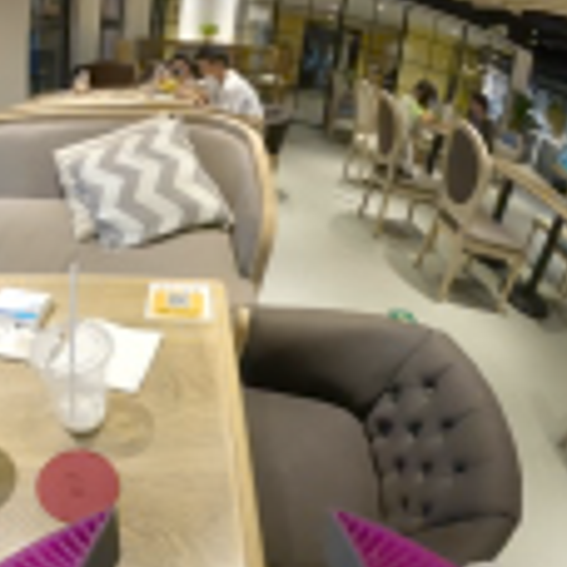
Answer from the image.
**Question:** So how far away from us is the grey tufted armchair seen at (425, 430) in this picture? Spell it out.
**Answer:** seventy-two centimetres

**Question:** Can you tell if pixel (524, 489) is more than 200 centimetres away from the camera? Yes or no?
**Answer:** no

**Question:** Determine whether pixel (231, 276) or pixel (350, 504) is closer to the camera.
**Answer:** pixel (350, 504)

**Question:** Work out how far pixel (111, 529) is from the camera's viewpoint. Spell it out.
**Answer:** twelve centimetres

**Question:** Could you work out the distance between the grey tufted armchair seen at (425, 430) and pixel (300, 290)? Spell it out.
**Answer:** one hundred fifty centimetres

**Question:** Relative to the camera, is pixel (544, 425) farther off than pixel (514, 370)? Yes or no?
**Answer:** no

